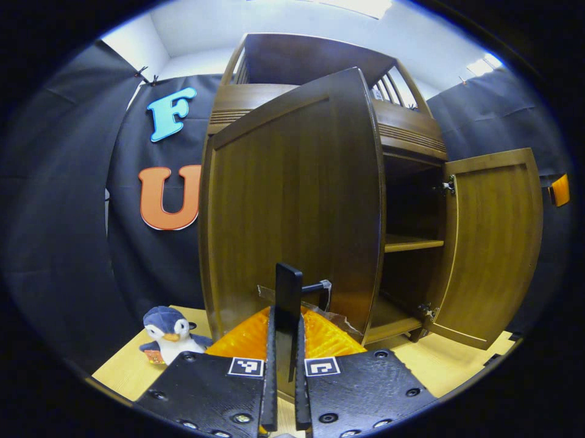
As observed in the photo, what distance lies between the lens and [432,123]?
0.343 metres

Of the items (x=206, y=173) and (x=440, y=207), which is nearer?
(x=206, y=173)

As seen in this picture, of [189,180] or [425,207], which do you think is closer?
[425,207]

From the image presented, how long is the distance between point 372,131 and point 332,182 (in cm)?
5.6

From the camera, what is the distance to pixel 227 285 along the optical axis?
0.263 metres

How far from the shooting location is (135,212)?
0.612 m

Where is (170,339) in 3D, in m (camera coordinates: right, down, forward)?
(-0.231, 0.261, 0.247)

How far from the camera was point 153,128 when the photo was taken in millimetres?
627

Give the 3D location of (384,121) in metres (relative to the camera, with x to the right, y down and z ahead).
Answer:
(0.190, -0.228, 0.322)

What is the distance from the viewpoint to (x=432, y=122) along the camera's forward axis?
13.52 inches

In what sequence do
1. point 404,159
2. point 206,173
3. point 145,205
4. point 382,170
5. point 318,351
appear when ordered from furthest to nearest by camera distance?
point 145,205, point 404,159, point 206,173, point 382,170, point 318,351

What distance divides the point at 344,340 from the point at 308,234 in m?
0.102

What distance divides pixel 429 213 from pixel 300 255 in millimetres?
438

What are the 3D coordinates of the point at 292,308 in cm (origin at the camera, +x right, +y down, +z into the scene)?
(0.1, 6.2, 10.7)

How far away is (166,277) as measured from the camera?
2.144ft

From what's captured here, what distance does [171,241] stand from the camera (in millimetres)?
661

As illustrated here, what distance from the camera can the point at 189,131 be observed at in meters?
0.684

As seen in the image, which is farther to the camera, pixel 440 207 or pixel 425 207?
pixel 425 207

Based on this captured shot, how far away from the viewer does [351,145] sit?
13.5 cm

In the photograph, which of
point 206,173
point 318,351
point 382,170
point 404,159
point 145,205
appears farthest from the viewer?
point 145,205

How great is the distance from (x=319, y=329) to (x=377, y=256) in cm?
6.7

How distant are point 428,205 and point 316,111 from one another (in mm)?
439

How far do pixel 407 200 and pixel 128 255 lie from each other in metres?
1.082
